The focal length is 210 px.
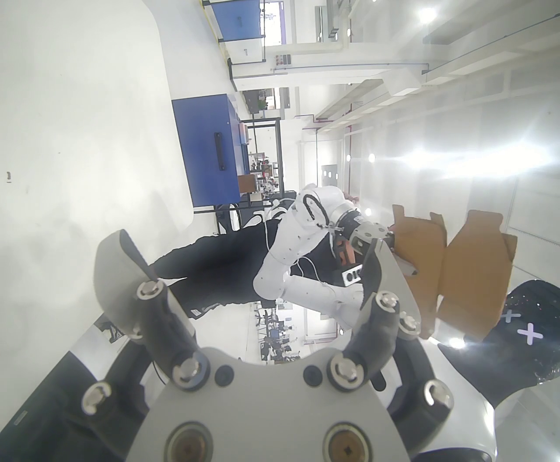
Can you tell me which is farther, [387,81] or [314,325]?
[314,325]

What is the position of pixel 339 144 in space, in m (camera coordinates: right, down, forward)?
(2.398, -3.065, 7.375)

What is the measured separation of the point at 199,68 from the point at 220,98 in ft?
10.960

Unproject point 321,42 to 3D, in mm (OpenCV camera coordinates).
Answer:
(1216, -4590, 4866)

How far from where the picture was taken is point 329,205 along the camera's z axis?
17.58 inches

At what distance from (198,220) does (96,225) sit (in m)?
2.550

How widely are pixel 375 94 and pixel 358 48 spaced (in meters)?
1.328

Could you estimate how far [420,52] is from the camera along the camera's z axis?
386.3cm

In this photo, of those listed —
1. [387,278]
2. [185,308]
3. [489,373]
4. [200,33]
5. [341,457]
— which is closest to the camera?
[341,457]

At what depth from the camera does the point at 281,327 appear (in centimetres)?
608.9

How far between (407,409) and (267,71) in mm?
6699

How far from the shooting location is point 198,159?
795mm

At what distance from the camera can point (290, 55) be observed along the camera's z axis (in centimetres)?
506.3

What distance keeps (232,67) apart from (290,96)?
7.827 ft

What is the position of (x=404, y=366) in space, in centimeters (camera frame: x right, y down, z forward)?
(4.9, 5.0, 7.3)

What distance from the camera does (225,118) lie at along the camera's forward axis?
2.532 feet

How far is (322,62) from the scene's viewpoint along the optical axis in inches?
195.79

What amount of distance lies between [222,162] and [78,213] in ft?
1.883

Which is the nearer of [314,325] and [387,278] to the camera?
[387,278]

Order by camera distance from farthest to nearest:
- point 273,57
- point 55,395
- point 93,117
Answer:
point 273,57 → point 55,395 → point 93,117

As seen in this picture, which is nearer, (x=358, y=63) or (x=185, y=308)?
(x=185, y=308)

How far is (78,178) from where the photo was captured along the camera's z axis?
11.14 inches

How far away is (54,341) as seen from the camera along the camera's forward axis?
0.729 ft
